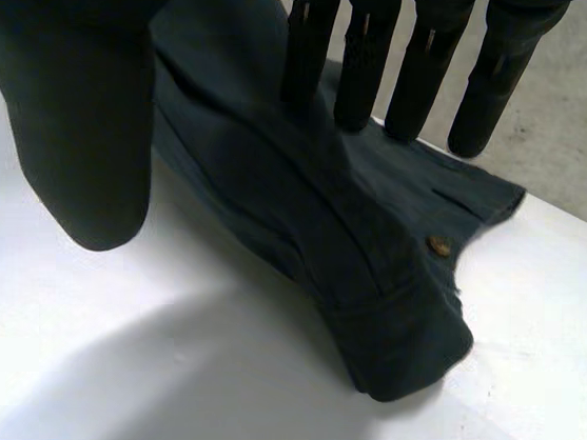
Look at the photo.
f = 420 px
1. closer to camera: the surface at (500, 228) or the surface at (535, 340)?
the surface at (535, 340)
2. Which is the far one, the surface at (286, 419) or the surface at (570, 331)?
the surface at (570, 331)
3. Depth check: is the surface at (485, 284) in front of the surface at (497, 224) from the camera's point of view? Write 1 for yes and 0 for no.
1
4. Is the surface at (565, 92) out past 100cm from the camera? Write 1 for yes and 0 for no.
0
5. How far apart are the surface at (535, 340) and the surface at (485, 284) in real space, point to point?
about 5.1cm
